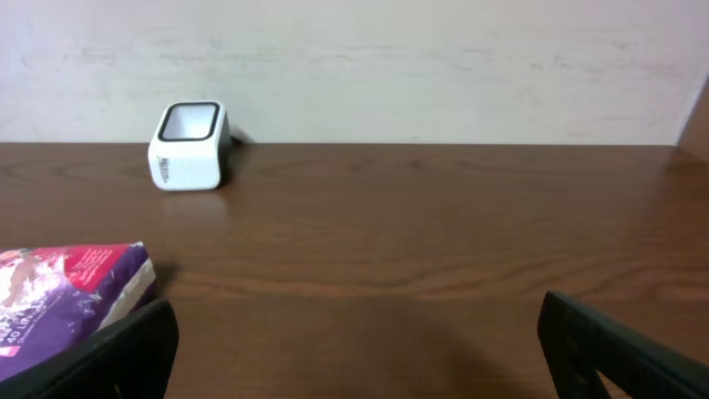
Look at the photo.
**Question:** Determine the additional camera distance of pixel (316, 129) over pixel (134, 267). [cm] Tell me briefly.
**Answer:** It's 31.4cm farther away.

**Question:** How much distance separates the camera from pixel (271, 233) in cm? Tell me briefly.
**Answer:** It's roughly 39.4cm from the lens.

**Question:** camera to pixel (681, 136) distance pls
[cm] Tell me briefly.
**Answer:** About 59.4cm from the camera.

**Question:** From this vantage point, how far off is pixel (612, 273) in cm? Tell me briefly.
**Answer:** Around 33.6cm.

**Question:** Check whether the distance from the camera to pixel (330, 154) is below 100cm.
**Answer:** yes

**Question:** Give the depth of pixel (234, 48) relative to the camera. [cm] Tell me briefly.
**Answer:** Looks like 53.6cm.

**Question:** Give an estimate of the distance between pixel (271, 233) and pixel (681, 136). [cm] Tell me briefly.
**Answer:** approx 68.3cm

